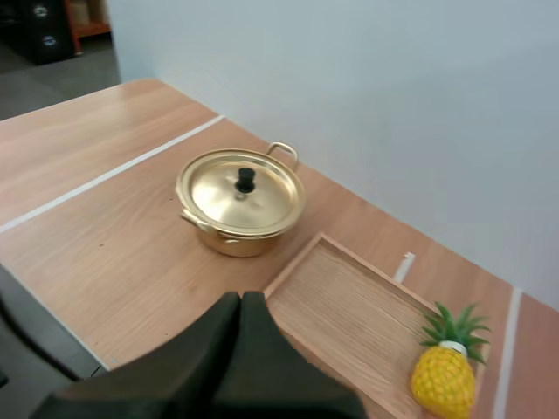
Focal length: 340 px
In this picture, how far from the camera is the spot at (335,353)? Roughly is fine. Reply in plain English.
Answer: Looking through the camera, the spot at (335,353) is about 0.39m away.
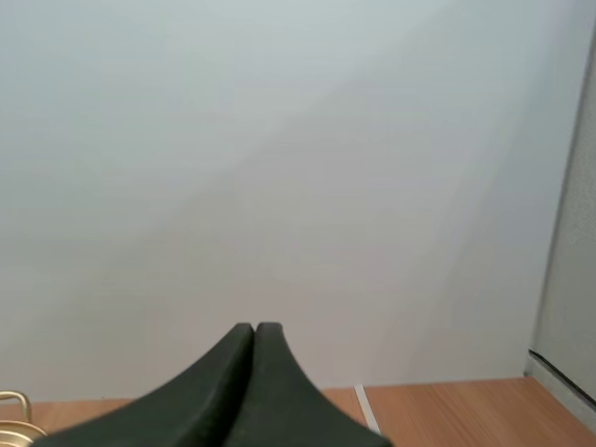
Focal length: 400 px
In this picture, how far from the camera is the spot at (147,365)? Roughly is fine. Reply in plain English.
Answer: Looking through the camera, the spot at (147,365) is about 0.53m away.
